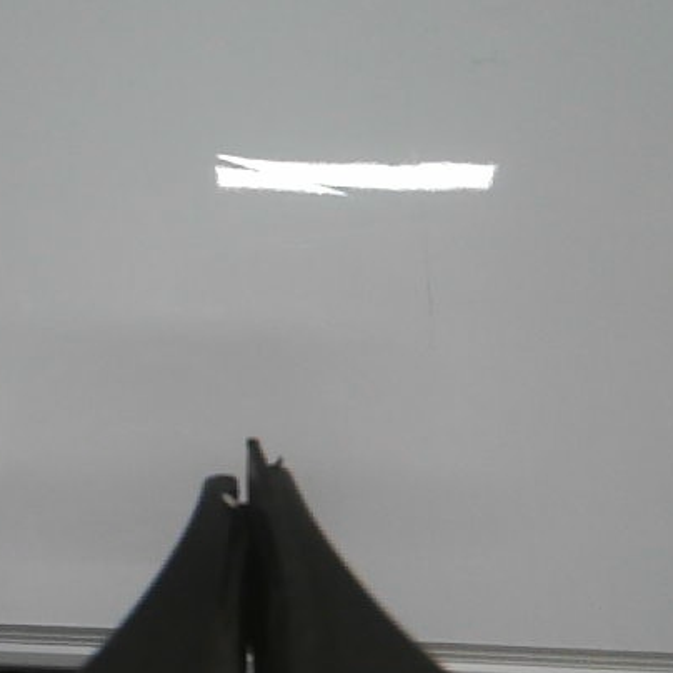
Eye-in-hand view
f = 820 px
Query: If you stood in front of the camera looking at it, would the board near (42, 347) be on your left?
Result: No.
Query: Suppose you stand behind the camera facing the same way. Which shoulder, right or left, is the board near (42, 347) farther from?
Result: Right.
